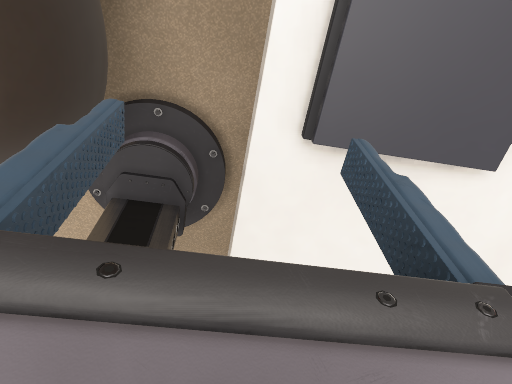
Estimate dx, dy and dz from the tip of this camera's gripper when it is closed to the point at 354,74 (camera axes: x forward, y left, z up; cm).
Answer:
(17.4, -11.5, 9.5)

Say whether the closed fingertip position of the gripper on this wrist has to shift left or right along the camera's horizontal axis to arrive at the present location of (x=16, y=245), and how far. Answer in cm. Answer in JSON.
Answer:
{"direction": "left", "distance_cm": 3.9}

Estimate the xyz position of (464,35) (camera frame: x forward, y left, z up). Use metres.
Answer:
(0.365, -0.215, 0.161)

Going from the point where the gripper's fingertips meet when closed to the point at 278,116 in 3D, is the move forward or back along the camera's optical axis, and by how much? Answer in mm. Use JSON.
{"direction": "forward", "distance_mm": 220}

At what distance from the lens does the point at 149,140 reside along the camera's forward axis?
1.08m

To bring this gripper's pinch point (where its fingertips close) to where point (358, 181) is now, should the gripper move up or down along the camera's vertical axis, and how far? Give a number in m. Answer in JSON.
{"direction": "down", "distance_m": 0.025}

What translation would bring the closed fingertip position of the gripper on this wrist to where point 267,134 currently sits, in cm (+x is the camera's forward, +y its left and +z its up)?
(23.1, -2.4, 4.0)

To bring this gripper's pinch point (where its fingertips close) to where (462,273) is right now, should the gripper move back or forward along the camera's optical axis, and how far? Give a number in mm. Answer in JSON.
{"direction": "back", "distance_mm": 96}

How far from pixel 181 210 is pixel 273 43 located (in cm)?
83.5

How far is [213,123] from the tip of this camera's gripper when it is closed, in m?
0.99

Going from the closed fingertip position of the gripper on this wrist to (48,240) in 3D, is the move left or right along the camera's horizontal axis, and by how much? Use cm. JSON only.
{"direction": "left", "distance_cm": 3.4}

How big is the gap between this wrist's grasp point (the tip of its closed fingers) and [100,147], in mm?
76

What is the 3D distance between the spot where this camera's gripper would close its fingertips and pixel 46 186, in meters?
0.11

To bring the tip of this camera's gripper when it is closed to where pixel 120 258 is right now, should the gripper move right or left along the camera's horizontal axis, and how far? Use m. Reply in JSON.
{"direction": "left", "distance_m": 0.018}

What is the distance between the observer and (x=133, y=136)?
1097 mm

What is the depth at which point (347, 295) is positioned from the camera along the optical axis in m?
0.08

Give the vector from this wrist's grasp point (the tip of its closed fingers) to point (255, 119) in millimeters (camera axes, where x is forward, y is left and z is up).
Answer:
(221, -9, 57)

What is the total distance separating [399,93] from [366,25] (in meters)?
0.08

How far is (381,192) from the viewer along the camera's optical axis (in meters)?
0.16

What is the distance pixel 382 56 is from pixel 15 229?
37.0cm
